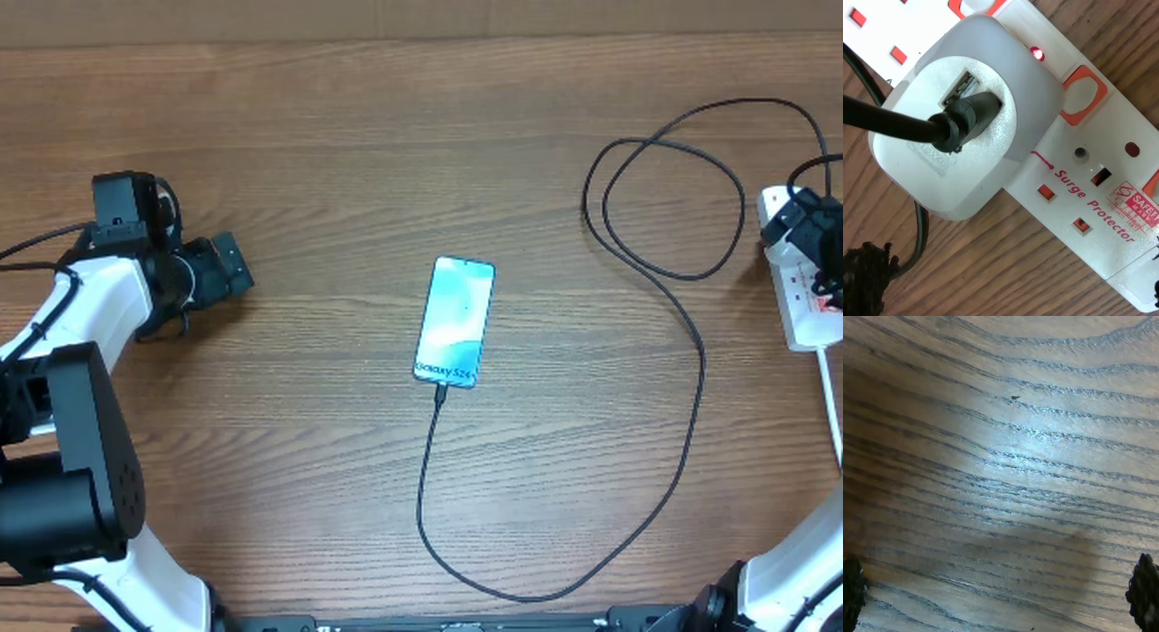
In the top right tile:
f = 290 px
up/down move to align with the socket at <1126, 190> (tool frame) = 0.8 cm up
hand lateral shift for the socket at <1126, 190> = 4.2 cm to the right
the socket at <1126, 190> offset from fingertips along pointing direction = 3.3 cm
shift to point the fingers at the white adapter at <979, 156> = 1.5 cm to the left, 3.4 cm up
